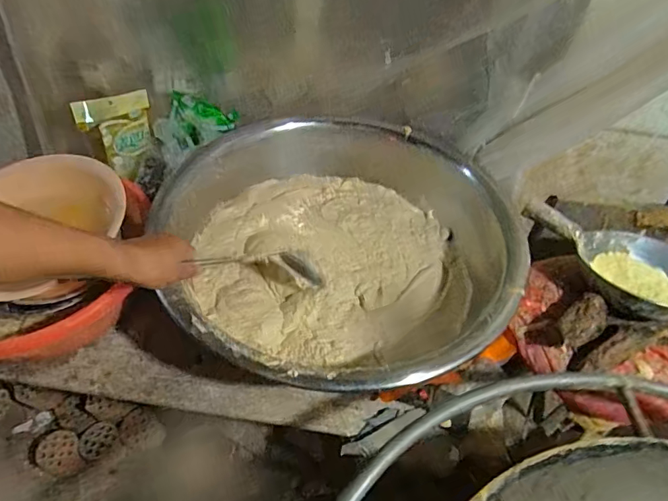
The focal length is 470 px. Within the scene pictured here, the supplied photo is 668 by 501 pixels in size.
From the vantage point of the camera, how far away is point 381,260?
866 mm

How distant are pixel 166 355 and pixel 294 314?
22.2cm

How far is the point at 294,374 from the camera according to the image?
56.9cm

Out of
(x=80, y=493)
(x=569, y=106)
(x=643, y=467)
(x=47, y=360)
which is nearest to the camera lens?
(x=643, y=467)

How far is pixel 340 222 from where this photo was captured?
3.042ft

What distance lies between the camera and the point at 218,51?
0.911 m

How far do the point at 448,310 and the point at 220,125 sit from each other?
597mm

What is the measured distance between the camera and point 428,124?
0.930 m

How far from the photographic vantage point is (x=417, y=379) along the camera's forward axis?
584 millimetres

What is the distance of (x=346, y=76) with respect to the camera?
921 millimetres

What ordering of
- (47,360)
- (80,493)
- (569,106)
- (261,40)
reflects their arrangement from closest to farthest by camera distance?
(47,360), (569,106), (261,40), (80,493)

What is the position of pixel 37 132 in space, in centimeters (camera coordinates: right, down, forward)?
(-70.5, -28.0, 110.6)

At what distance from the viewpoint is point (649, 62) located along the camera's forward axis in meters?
0.732

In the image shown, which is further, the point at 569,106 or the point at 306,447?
the point at 306,447

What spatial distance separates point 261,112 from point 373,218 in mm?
327

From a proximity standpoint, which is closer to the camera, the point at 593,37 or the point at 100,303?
the point at 100,303

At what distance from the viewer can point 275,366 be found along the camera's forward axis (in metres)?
0.576

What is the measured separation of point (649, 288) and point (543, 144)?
0.999 feet

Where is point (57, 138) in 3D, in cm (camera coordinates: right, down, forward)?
(-65.6, -26.7, 110.4)

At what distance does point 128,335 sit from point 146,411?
597 mm

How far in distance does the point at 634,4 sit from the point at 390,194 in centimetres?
51.1

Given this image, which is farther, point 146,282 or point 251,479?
point 251,479

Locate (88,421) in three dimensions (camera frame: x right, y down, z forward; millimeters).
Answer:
(-650, 454, 1233)
